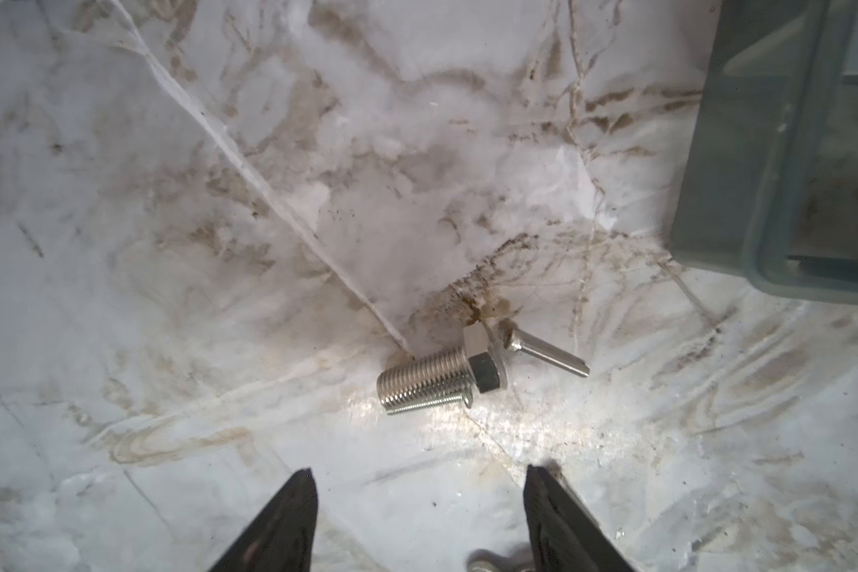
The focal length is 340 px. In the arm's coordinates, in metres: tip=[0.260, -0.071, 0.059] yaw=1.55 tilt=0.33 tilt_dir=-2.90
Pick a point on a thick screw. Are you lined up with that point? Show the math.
Thick screw: pixel (432, 381)
Spot straight below the gripper: (430, 407)
Gap right in the image ≈ 0.002 m
Gap up in the image ≈ 0.012 m
Image right, in the arm's axes = (cos(yaw), sin(yaw)) = (cos(1.55), sin(1.55)) = (0.021, 1.000)
Image up, in the arm's axes = (-sin(yaw), cos(yaw)) = (-1.000, 0.021)
Move = gap right × image right + gap up × image up = 0.002 × (0.021, 1.000) + 0.012 × (-1.000, 0.021) = (-0.012, 0.002) m
Goal = tip + move = (0.260, -0.071) + (-0.012, 0.002) = (0.248, -0.069) m
Distance to move = √((-0.012)² + 0.002²) = 0.012 m
Lined up (within 0.02 m)? 0.012 < 0.02, so yes
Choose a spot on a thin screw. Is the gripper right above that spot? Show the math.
Thin screw: pixel (548, 354)
Spot straight below the gripper: (430, 407)
Gap right in the image ≈ 0.048 m
Gap up in the image ≈ 0.022 m
Image right, in the arm's axes = (cos(yaw), sin(yaw)) = (cos(1.55), sin(1.55)) = (0.021, 1.000)
Image up, in the arm's axes = (-sin(yaw), cos(yaw)) = (-1.000, 0.021)
Move = gap right × image right + gap up × image up = 0.048 × (0.021, 1.000) + 0.022 × (-1.000, 0.021) = (-0.021, 0.048) m
Goal = tip + move = (0.260, -0.071) + (-0.021, 0.048) = (0.239, -0.023) m
Distance to move = √((-0.021)² + 0.048²) = 0.052 m
Lined up (within 0.02 m)? 0.052 ≥ 0.02, so no
